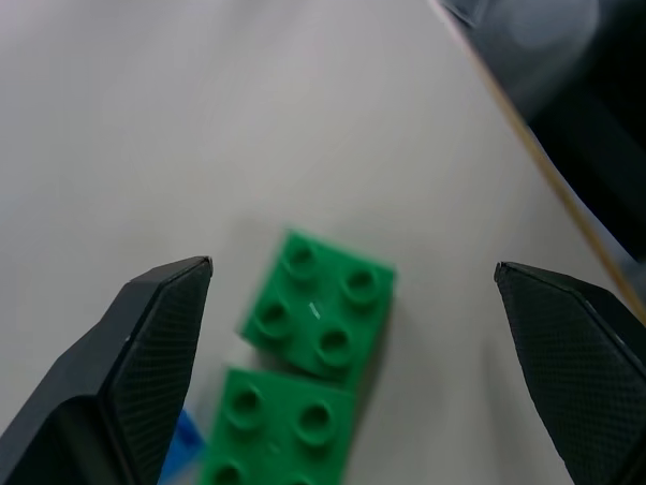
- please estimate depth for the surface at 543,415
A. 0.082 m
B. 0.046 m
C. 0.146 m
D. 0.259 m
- A
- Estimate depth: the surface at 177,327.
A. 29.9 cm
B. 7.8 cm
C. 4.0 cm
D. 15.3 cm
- B
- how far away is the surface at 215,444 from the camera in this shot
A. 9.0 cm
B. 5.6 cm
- A
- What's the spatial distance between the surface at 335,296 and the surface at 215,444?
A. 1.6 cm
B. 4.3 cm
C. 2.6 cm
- B
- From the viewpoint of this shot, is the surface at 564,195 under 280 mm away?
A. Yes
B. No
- A
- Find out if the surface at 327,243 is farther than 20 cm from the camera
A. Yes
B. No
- B
